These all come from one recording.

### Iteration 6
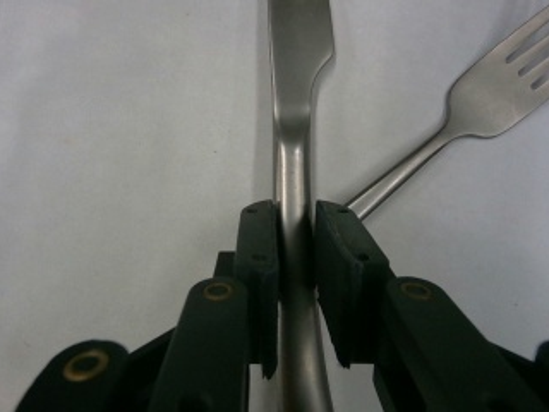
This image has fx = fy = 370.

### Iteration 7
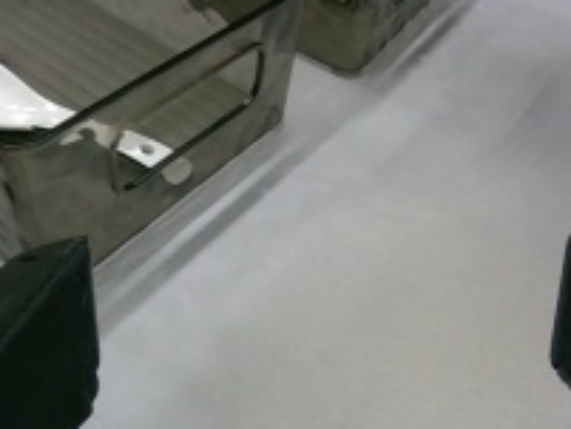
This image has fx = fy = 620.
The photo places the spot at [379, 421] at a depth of 0.21 metres.
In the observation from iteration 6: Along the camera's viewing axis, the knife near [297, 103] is 0.11 metres out.
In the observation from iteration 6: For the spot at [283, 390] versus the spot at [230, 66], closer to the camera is the spot at [283, 390].
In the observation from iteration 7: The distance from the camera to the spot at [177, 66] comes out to 0.21 metres.
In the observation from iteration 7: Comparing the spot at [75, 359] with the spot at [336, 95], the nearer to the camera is the spot at [75, 359].
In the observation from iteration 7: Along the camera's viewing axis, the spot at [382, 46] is 0.36 metres out.
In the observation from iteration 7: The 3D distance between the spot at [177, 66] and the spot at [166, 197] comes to 0.06 metres.
